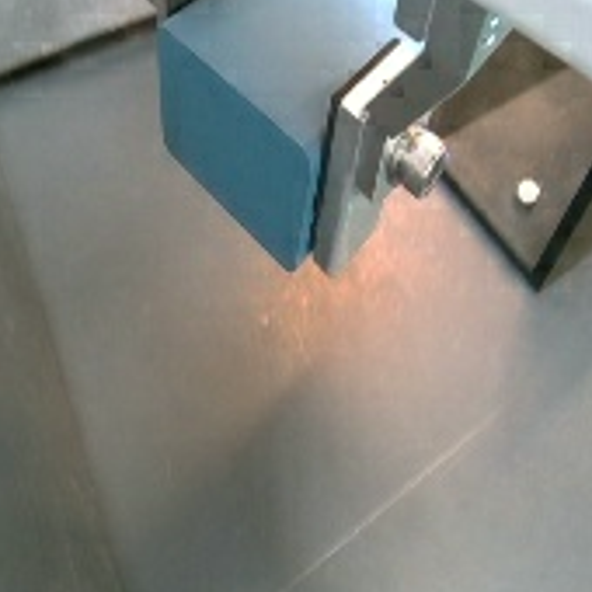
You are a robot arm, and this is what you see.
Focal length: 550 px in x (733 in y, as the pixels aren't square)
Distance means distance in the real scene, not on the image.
Distance, pixel (423, 269) to pixel (471, 468)?
Answer: approx. 7.4cm
Can you see whether pixel (471, 468) or pixel (423, 269) is farther from the camera?
Answer: pixel (423, 269)
Next, the distance between pixel (496, 565) and pixel (203, 548).
Answer: approx. 10.7cm
Could you estimate how far pixel (203, 548) is from the camera?
Answer: approx. 19.7cm
what depth is pixel (217, 478) at
Answer: approx. 20.9cm
What's the camera's distance to pixel (381, 482)?
Answer: approx. 21.8cm
Checking: how far is pixel (496, 565) from my camera right now?
Answer: approx. 21.1cm
Estimate the distance from the camera to pixel (26, 496).
Answer: approx. 16.7cm
